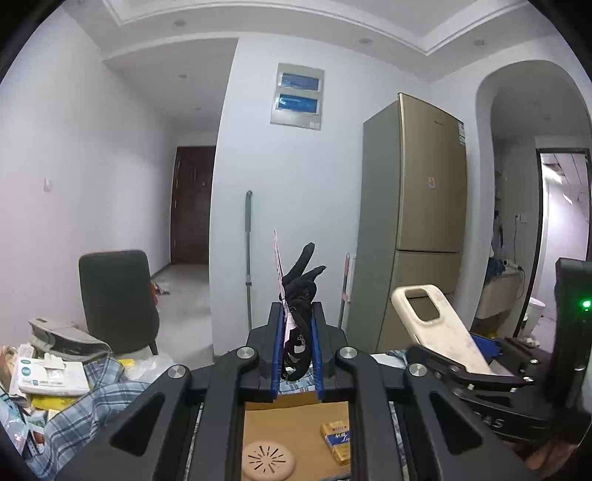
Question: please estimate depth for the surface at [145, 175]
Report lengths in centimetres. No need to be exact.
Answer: The camera is 248 cm from the surface at [145, 175].

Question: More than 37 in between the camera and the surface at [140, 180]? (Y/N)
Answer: Y

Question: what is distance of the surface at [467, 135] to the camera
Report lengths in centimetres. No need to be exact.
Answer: Roughly 117 cm from the viewpoint.

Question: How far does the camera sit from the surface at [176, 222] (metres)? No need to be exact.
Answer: It's about 3.66 m away.

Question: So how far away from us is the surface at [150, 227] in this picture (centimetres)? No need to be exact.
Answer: Its depth is about 283 cm.

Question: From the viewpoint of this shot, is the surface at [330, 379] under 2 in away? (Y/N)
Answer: N

